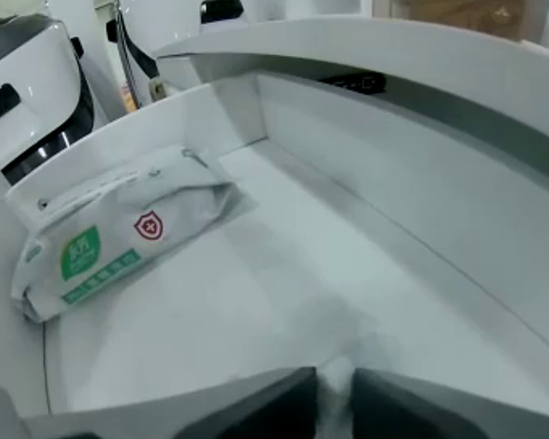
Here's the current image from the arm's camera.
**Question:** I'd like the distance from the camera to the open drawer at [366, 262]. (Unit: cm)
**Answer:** 15.1 centimeters

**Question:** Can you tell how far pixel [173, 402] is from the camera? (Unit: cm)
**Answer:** 6.9 centimeters

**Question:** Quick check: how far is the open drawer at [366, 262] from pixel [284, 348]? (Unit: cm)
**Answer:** 7.6 centimeters

